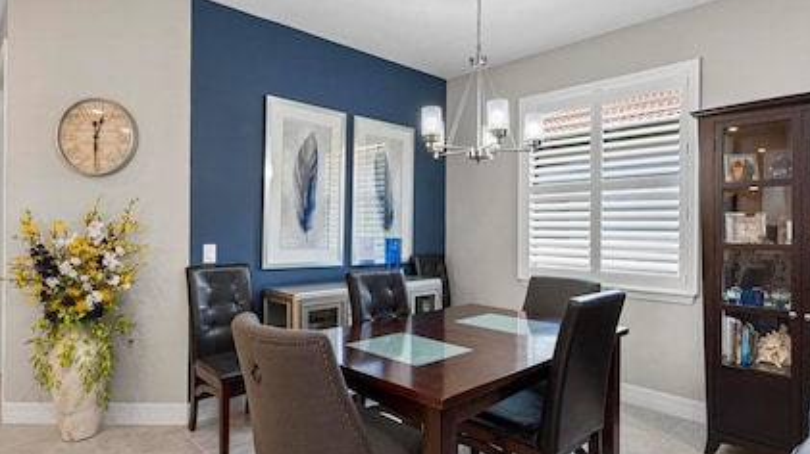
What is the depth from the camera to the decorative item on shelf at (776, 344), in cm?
265.6
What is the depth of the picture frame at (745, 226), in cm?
274.2
